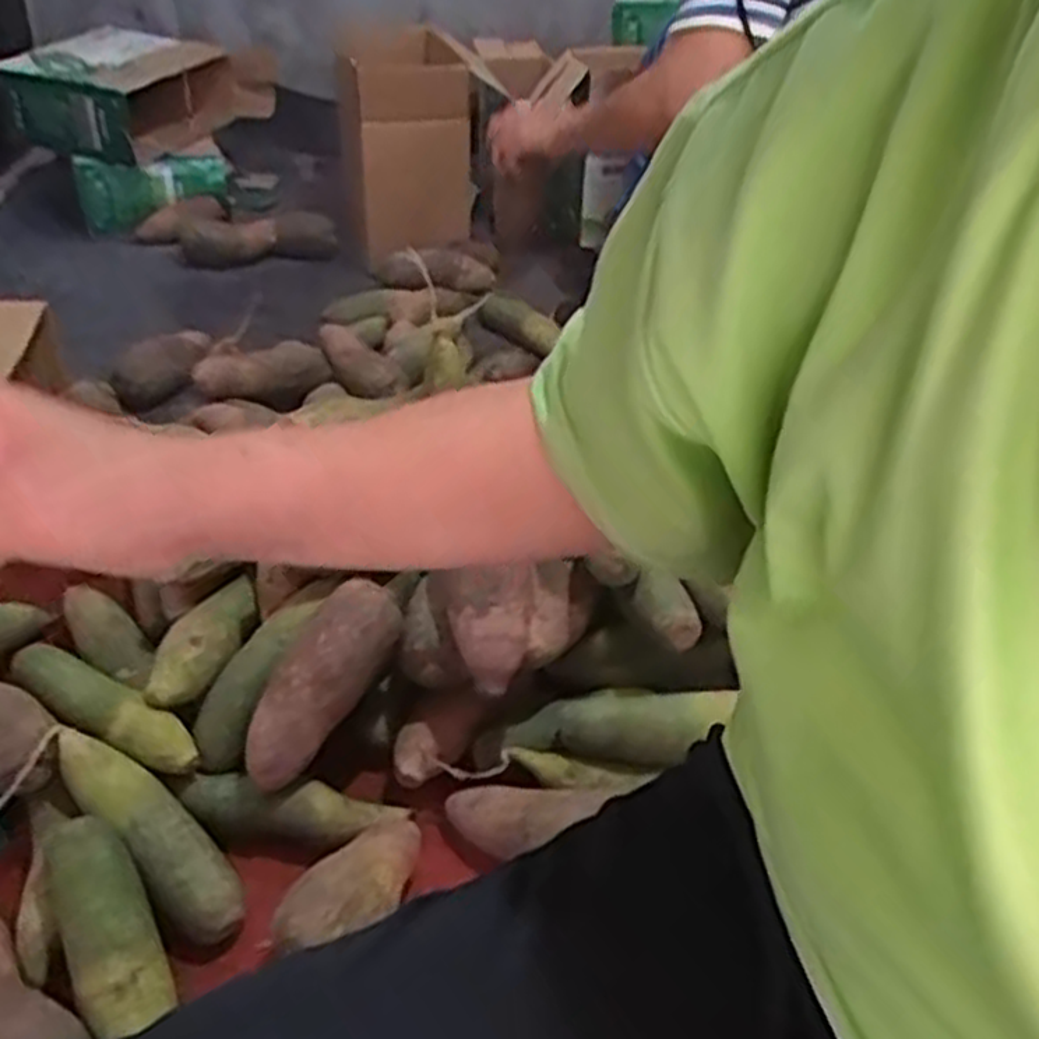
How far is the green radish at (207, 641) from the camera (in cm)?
83.6
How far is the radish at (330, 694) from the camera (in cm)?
79.7
